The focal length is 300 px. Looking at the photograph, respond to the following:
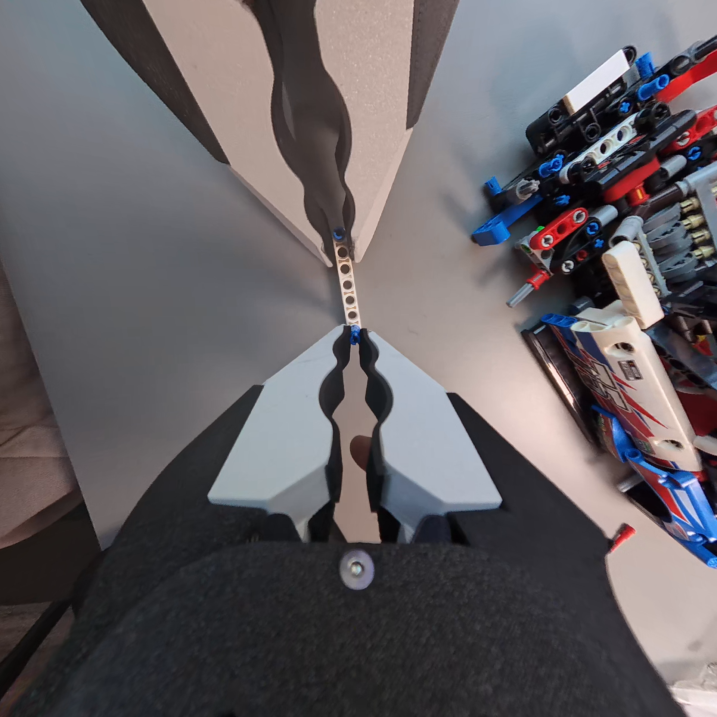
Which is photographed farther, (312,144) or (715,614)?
(715,614)

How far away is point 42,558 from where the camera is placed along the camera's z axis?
0.912 feet

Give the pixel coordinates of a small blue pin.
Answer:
(354, 334)

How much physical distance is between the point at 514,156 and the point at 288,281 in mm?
129

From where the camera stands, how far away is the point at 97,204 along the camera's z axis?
14.5 centimetres

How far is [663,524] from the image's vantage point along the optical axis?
0.192 metres

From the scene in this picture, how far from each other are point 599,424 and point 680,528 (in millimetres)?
75

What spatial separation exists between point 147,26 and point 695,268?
22.0 centimetres

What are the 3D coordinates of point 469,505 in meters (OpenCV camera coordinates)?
(0.023, 0.031, 0.063)

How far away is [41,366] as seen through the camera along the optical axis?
0.166m

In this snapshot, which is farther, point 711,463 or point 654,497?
point 654,497

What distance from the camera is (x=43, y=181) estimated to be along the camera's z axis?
14.0 cm

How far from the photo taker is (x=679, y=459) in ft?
0.506

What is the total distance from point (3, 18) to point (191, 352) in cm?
15.2

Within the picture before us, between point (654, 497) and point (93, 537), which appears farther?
point (93, 537)

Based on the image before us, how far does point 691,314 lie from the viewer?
0.382 ft

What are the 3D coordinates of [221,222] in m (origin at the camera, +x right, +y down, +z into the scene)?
(-0.069, -0.068, 0.150)

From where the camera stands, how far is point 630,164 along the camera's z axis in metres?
0.121
